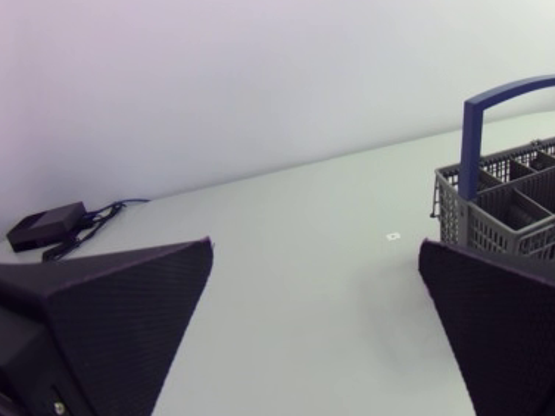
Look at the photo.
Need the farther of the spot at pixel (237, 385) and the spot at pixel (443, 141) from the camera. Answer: the spot at pixel (443, 141)
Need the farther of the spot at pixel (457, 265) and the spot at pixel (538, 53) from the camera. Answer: the spot at pixel (538, 53)
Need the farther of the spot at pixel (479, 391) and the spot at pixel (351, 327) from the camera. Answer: the spot at pixel (351, 327)
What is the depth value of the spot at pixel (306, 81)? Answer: approximately 28.4 inches
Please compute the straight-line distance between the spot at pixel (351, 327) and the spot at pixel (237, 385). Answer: approximately 5.1 inches
